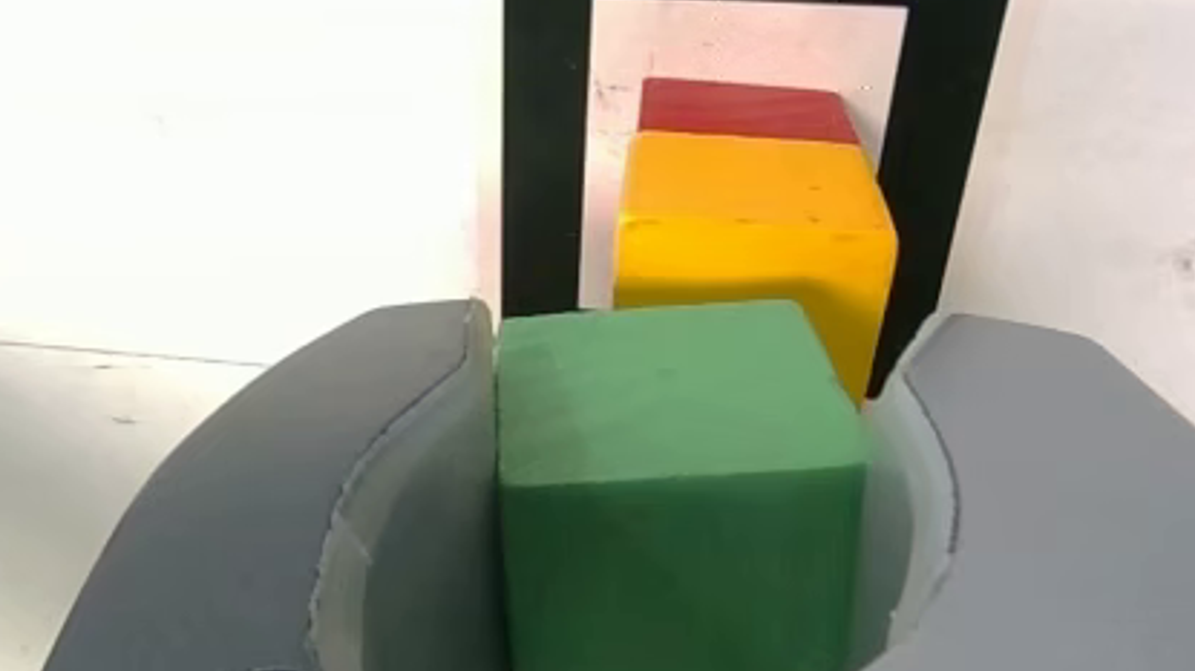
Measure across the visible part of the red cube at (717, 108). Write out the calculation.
Actual span ≈ 4.0 cm
Edges: (641, 103), (854, 118)
Apparent span = sqrt((854 - 641)^2 + (118 - 103)^2) = 214 px
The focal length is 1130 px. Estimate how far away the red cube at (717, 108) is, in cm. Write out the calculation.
Distance = focal length * actual span / apparent span = 1130 * 4.0 / 214 = 21.1 cm
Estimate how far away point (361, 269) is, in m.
0.264
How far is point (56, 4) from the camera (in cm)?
24.1
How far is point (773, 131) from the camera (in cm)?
20.3
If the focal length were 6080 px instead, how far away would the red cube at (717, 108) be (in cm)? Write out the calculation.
Distance = focal length * actual span / apparent span = 6080 * 4.0 / 214 = 113.6 cm
